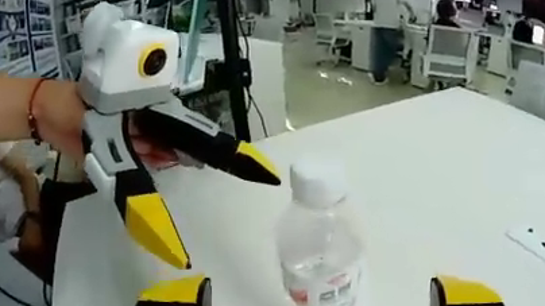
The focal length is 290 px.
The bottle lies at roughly 15.9 centimetres from the camera.
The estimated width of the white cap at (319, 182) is 3.0 centimetres.
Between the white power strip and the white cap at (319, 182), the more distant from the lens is the white power strip.
